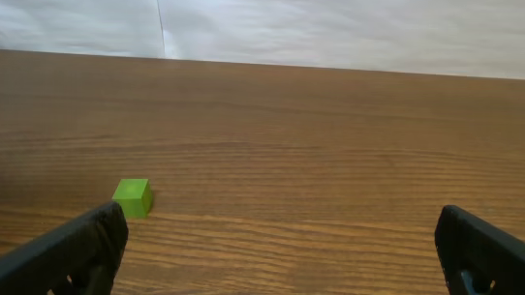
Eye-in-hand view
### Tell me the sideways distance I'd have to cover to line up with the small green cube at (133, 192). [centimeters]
left by 13.9

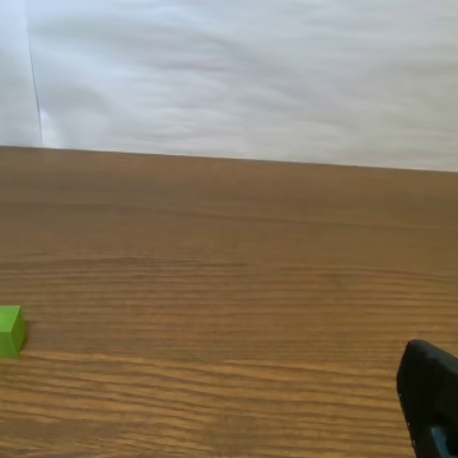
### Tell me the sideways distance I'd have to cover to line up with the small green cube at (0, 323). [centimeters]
left by 14.0

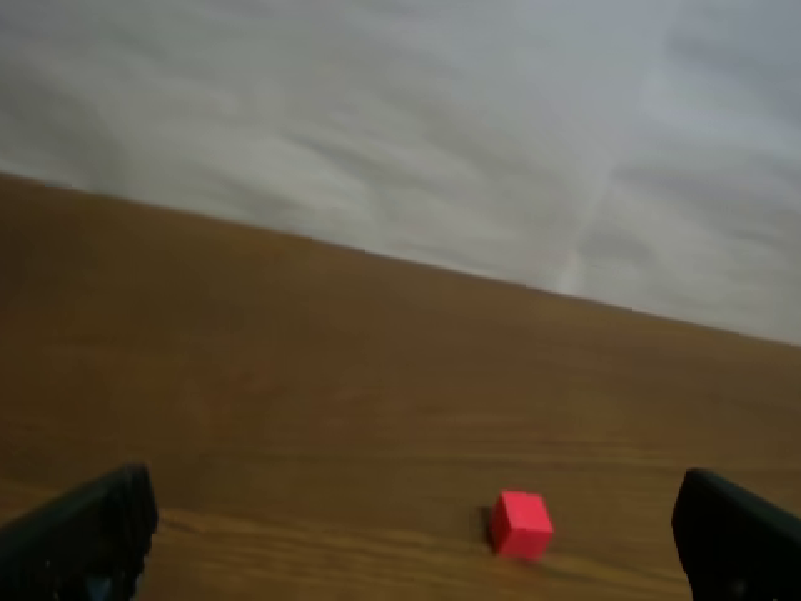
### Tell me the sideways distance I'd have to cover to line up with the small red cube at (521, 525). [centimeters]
right by 5.5

